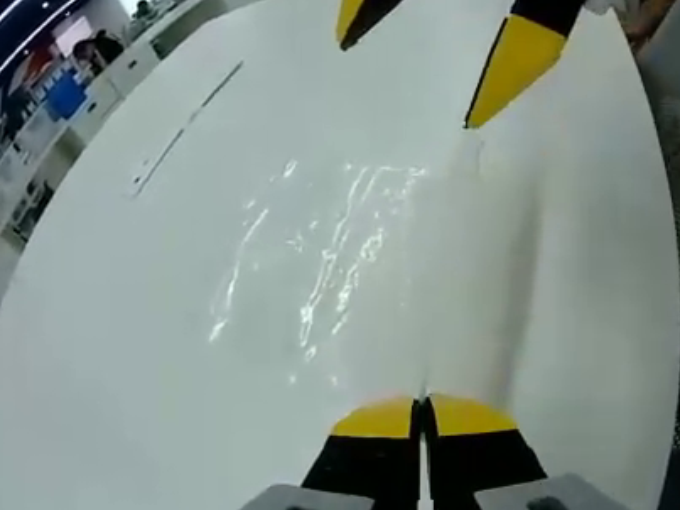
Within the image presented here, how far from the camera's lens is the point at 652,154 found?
0.590 feet

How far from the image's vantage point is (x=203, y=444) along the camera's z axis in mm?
217

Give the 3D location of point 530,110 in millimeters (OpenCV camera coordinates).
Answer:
(153, -120, 247)

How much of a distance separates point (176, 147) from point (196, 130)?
40 mm

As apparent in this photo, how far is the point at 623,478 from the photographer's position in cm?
10.7

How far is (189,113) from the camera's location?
53.2cm

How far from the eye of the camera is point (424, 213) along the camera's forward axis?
238 millimetres

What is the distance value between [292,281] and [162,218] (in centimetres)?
22.9

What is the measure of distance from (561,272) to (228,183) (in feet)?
1.04

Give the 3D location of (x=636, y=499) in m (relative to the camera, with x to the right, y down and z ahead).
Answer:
(0.133, 0.126, 0.098)

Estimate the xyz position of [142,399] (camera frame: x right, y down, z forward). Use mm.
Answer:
(-180, 125, 263)

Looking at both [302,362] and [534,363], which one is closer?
[534,363]

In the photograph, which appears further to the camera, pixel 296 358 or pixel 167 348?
pixel 167 348

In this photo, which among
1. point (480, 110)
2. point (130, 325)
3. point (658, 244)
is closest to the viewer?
point (480, 110)

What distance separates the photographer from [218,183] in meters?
0.37

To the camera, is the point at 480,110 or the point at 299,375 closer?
the point at 480,110

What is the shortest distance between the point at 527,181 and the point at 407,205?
8.6cm

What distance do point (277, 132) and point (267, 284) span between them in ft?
0.62

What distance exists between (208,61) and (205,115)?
291 mm

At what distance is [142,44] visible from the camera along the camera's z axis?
5.646ft

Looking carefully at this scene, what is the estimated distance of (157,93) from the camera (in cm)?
72.9

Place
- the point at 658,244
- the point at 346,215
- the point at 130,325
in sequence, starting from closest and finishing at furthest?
the point at 658,244, the point at 346,215, the point at 130,325

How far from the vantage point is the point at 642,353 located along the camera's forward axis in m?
0.13
